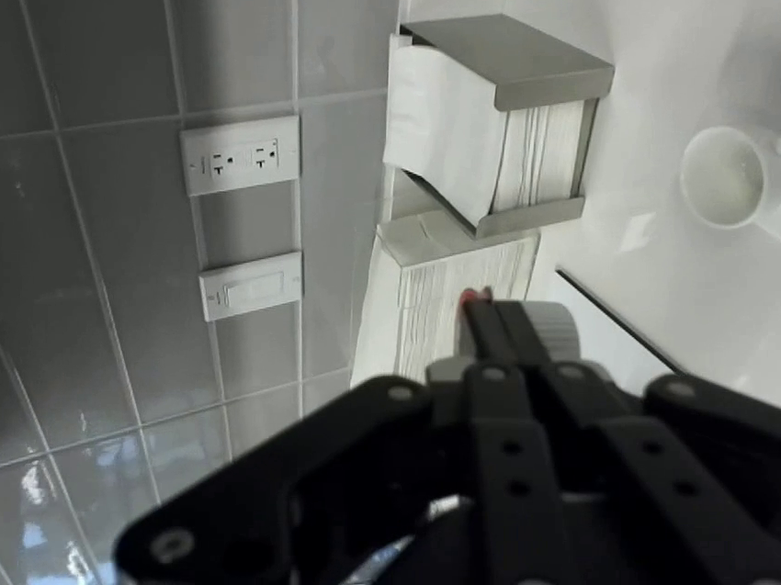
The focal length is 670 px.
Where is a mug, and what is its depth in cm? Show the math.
Position in the image: (741, 163)
Edges: (747, 127), (749, 222)
Size in pixels = sqrt((749 - 747)**2 + (222 - 127)**2) = 95 px
Physical size ~ 5.6 cm
Depth = focal length * physical size / size in pixels = 670 * 5.6 / 95 = 39.5 cm
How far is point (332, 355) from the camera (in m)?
0.870
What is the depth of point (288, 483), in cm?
9.6
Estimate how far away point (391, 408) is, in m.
0.115
